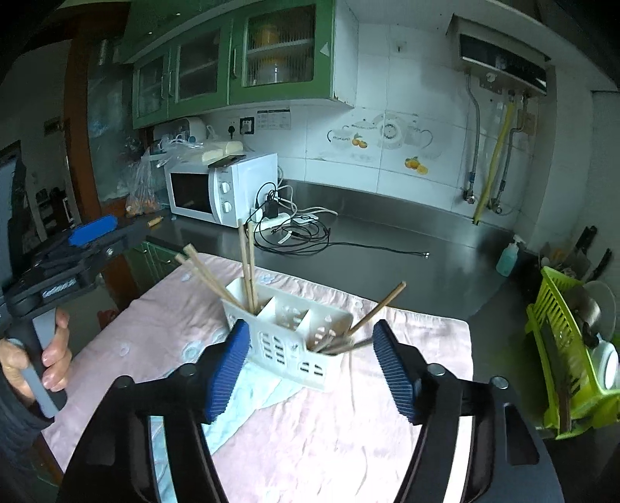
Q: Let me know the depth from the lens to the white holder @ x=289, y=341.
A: around 30.7 centimetres
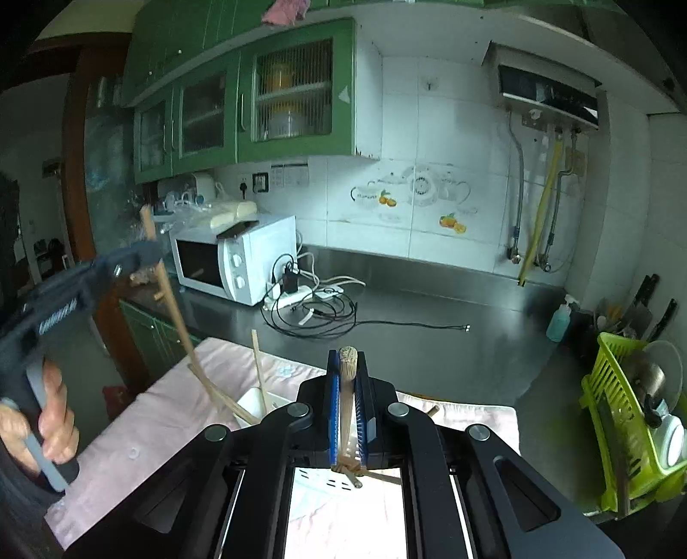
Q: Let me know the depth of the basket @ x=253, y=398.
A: around 34.3 centimetres
